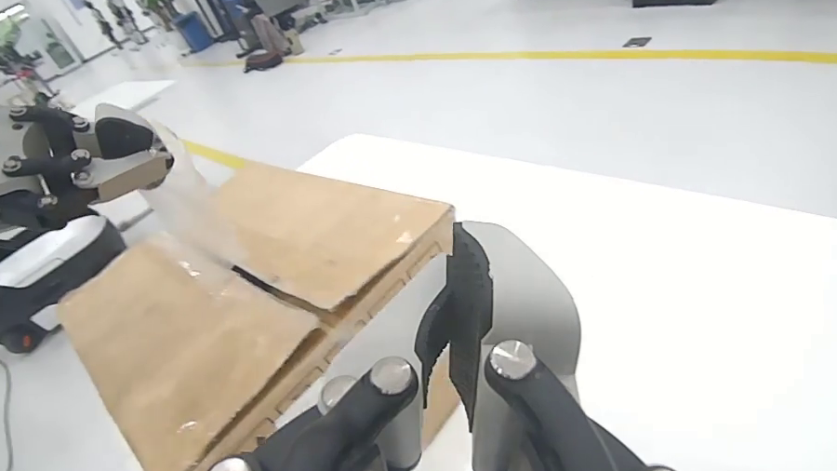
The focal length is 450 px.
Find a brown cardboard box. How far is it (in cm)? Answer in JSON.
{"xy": [195, 365], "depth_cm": 27.7}
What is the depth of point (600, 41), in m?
2.377
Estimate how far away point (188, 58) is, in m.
5.529
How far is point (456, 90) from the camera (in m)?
2.464
